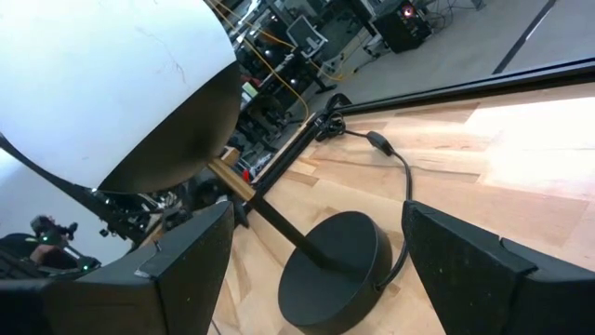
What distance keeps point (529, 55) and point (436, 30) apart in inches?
70.00

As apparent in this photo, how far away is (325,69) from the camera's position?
178.46 inches

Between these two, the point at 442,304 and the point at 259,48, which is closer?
the point at 442,304

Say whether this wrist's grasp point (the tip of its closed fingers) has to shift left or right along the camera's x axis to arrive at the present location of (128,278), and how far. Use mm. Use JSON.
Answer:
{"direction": "left", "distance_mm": 41}

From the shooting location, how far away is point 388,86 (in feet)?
10.82

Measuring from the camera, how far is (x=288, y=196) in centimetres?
65.9

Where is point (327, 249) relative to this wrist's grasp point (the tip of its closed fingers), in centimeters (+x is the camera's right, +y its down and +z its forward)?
(2.8, 8.2, 26.4)

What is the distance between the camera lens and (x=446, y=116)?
43.0 cm

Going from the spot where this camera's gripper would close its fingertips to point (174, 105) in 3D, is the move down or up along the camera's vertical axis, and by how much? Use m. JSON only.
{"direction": "up", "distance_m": 0.068}

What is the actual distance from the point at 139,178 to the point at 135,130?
4.7 centimetres

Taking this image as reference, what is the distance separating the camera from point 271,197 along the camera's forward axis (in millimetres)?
730

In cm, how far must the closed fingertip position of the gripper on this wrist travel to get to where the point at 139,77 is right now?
18.6

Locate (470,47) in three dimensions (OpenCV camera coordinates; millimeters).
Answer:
(1462, -1009, 2514)

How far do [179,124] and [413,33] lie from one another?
3860mm

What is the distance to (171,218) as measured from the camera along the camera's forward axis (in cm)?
55.1

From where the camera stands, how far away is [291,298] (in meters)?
0.36

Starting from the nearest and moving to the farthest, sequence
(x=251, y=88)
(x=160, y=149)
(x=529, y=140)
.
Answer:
(x=160, y=149)
(x=529, y=140)
(x=251, y=88)

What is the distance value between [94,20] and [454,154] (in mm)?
376

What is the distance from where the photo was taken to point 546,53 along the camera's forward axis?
176.8 centimetres

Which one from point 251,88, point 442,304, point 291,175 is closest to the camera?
point 442,304

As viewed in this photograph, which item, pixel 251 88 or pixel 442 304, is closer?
pixel 442 304

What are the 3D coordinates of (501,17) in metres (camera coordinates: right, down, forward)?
(1.715, -1.263, 2.503)

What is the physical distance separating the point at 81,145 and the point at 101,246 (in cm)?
253.5

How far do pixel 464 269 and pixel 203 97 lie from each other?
0.744 ft

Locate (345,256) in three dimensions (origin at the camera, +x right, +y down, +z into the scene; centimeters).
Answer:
(5.5, 9.9, 34.1)

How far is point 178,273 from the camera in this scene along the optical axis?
6.3 centimetres
